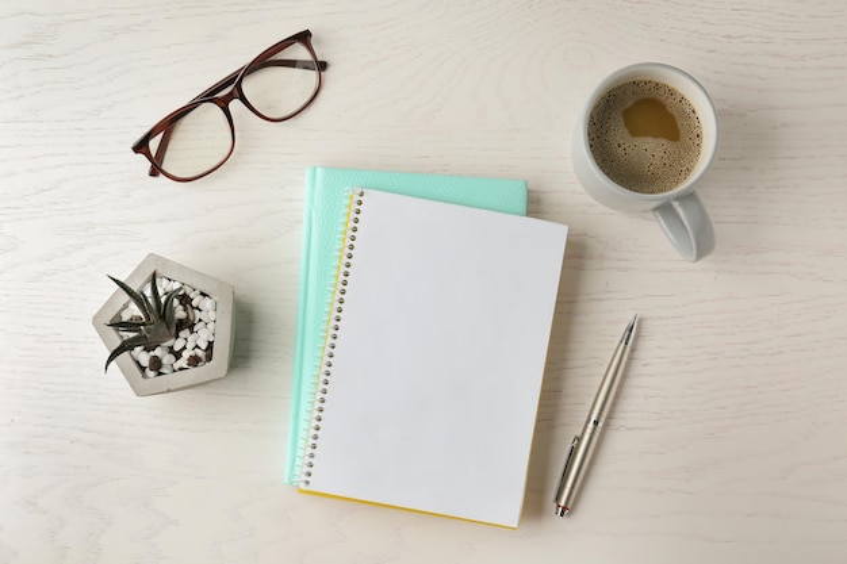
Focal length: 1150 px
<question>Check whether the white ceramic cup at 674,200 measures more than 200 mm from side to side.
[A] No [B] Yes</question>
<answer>A</answer>
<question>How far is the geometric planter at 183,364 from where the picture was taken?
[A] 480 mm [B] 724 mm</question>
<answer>B</answer>
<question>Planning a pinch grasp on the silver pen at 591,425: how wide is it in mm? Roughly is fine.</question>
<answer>10 mm</answer>
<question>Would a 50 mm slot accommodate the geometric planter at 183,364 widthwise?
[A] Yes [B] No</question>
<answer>B</answer>
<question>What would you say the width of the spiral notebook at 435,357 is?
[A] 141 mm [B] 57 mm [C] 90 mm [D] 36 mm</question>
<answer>A</answer>
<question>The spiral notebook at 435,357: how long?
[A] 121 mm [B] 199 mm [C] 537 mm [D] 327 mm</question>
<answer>B</answer>
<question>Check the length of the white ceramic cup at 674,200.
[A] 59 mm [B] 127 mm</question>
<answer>B</answer>
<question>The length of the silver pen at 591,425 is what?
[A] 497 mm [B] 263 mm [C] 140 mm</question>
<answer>C</answer>
